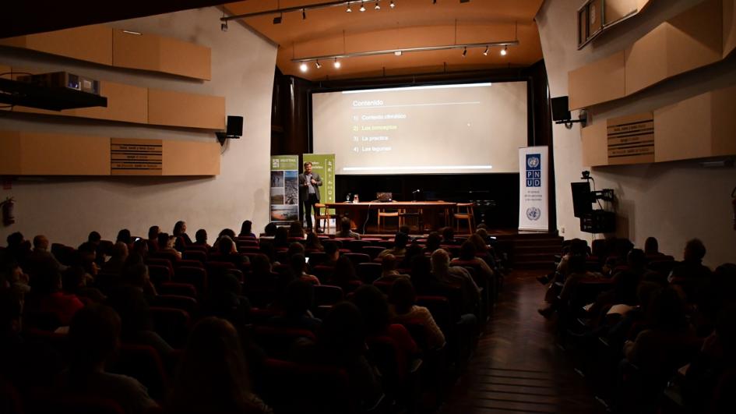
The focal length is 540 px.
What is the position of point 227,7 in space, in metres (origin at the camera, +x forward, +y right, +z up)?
(10.19, -2.68, 3.78)

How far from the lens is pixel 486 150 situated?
1268 centimetres

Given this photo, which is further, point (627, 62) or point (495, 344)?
point (627, 62)

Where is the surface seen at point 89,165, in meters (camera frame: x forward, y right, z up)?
(8.49, -4.41, 0.65)

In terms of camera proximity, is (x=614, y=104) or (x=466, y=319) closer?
(x=466, y=319)

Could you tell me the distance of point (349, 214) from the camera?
11.6 m

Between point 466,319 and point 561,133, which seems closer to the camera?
point 466,319

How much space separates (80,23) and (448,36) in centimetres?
875

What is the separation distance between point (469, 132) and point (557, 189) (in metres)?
3.00

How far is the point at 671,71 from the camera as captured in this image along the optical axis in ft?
20.6

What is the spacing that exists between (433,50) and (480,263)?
7827 mm

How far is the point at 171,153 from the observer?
31.6 feet

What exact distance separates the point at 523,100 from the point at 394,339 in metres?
10.8

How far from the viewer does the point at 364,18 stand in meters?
10.9

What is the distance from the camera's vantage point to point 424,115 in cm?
1294

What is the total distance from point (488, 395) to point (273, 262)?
2.44 metres

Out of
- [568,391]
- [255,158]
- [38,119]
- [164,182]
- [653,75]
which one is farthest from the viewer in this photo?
[255,158]

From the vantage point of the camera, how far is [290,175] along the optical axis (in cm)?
1191

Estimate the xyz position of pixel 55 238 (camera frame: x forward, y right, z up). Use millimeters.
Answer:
(8125, -4728, -472)

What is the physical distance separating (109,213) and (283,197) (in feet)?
12.6

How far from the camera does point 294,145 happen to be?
1334 centimetres

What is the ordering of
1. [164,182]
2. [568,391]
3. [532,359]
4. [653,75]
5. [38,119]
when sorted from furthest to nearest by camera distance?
[164,182]
[38,119]
[653,75]
[532,359]
[568,391]

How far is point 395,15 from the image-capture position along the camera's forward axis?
10.8 metres
